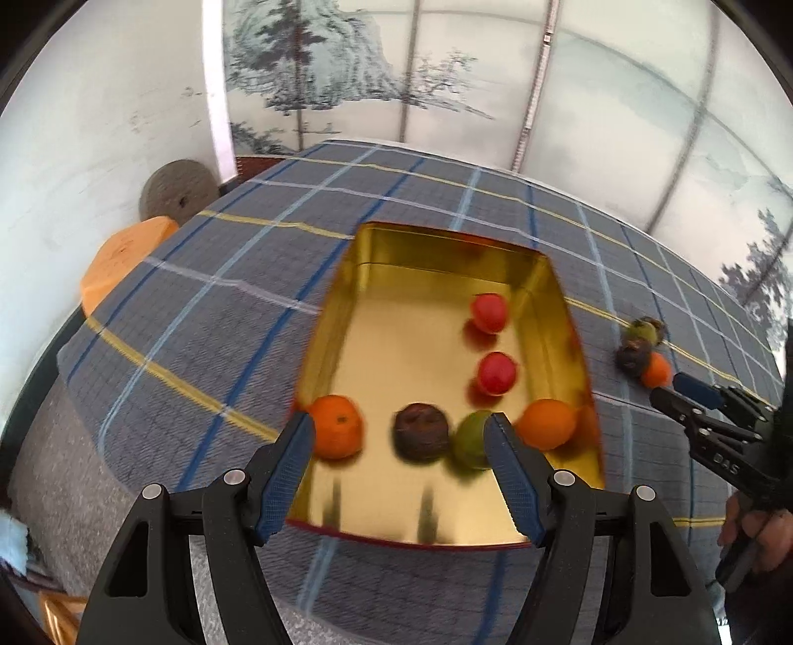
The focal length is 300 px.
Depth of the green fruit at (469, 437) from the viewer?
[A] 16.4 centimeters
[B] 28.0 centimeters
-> [A]
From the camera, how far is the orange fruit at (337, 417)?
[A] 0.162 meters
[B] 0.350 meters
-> [A]
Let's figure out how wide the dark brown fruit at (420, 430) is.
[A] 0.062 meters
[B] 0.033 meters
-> [B]
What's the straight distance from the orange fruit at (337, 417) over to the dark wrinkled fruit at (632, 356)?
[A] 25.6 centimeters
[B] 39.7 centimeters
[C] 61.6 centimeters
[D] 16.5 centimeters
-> [A]
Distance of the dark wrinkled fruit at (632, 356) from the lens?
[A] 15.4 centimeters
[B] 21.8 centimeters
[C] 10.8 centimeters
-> [B]
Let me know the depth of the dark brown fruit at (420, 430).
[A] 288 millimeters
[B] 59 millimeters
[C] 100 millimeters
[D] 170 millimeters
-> [D]
